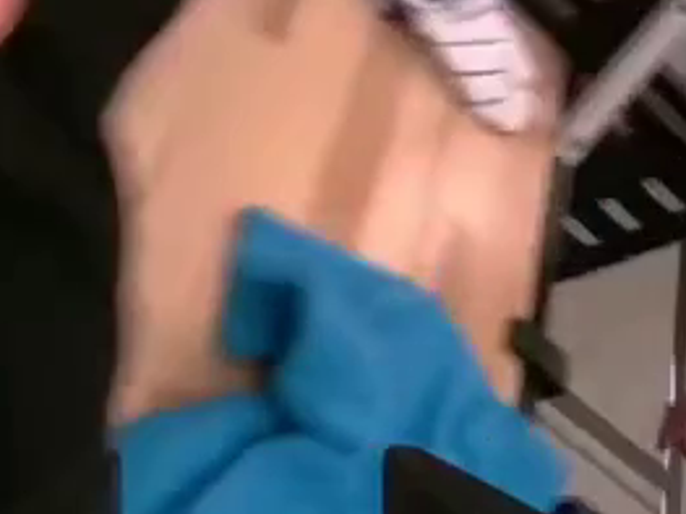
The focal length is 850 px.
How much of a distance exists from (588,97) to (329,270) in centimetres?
32.9

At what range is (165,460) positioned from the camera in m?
0.360

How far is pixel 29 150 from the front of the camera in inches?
9.36

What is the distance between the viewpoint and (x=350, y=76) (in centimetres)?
55.7

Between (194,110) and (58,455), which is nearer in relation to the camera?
(58,455)

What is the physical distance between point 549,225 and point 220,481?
362 mm

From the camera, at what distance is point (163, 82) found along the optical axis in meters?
0.450

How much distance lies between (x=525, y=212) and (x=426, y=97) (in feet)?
0.358

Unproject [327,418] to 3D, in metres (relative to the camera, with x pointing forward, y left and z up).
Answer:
(0.406, 0.008, -0.078)

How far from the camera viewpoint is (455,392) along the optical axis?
0.496 m

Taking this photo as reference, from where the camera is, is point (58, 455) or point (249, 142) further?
point (249, 142)

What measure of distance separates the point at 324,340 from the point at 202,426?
74 millimetres

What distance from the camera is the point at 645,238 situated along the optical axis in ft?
2.879

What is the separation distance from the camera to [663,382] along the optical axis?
2345 millimetres

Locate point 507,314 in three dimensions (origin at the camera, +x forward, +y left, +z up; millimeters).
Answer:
(578, -104, -39)

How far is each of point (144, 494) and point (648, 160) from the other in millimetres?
612

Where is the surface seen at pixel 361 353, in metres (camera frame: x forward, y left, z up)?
(0.424, -0.008, -0.048)

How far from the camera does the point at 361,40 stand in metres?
0.578

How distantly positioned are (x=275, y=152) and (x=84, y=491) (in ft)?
1.351

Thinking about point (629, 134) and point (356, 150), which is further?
point (629, 134)

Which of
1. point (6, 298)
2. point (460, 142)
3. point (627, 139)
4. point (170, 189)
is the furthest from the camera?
point (627, 139)

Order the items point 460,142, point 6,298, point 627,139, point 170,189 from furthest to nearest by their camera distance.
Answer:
point 627,139 > point 460,142 > point 170,189 > point 6,298

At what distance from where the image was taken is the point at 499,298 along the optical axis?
1.896 feet
